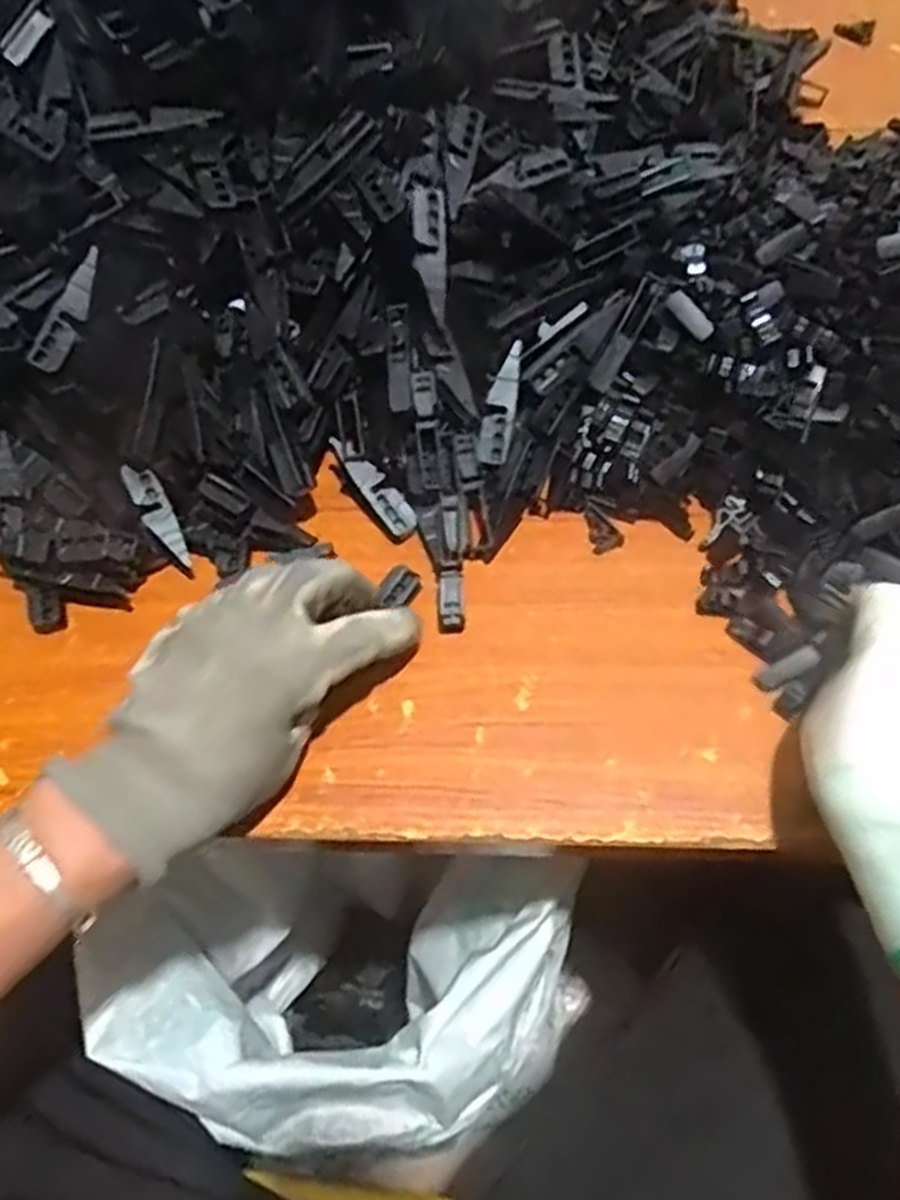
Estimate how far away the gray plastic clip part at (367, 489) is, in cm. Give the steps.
Opposite edges: (329, 439), (413, 534)
Actual size ≈ 6.9 cm
Size in the image = √((413 − 329)² + (534 − 439)²) = 127 px
Focal length ≈ 860 px
Distance = focal length × actual size ÷ size in the image = 860 × 6.9 ÷ 127 = 46.7 cm
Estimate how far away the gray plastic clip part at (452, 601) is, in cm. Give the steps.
Opposite edges: (450, 568), (452, 633)
Actual size ≈ 3.3 cm
Size in the image = √((452 − 450)² + (633 − 568)²) = 65 px
Distance = focal length × actual size ÷ size in the image = 860 × 3.3 ÷ 65 = 43.7 cm
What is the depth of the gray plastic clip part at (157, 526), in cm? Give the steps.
Opposite edges: (137, 469), (187, 577)
Actual size ≈ 6.3 cm
Size in the image = √((187 − 137)² + (577 − 469)²) = 119 px
Distance = focal length × actual size ÷ size in the image = 860 × 6.3 ÷ 119 = 45.5 cm
